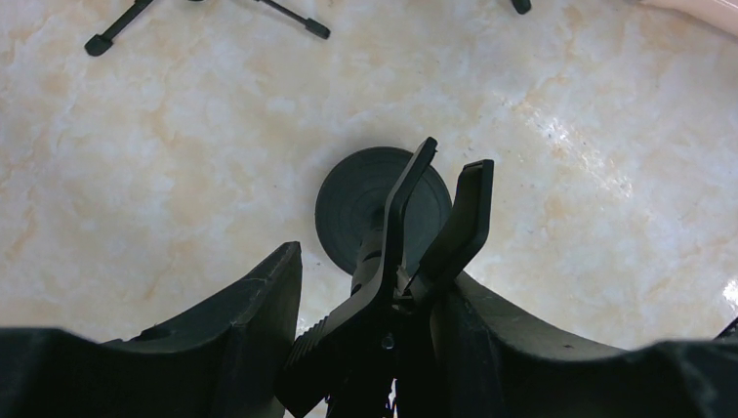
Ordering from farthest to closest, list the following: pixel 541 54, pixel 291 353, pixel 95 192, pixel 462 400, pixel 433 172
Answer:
pixel 95 192
pixel 541 54
pixel 433 172
pixel 291 353
pixel 462 400

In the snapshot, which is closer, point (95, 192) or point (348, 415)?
point (348, 415)

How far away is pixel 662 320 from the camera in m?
0.37

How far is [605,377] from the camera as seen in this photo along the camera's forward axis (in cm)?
4.3

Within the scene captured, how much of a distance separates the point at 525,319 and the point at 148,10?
414mm

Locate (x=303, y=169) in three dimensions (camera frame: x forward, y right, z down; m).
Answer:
(0.371, -0.058, -0.035)

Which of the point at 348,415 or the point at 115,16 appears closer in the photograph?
the point at 348,415

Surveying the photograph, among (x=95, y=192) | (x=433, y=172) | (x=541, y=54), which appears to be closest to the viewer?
(x=433, y=172)

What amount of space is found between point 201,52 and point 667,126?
40.5 cm

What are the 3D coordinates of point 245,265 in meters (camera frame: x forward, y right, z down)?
(0.380, -0.112, 0.051)

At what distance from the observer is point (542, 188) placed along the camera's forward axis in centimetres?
36.3

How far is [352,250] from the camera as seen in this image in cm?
33.4

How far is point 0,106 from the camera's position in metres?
0.38

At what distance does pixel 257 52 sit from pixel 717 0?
363mm

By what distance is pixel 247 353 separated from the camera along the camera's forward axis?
0.08 meters

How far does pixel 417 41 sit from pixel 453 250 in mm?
299

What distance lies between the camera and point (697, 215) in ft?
1.18

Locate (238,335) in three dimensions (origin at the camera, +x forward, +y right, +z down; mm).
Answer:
(76, -24, 23)

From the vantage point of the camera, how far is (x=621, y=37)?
0.35m

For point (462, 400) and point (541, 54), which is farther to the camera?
point (541, 54)

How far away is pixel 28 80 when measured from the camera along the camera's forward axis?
376mm

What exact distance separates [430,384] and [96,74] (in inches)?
16.09

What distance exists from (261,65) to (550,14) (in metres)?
0.25
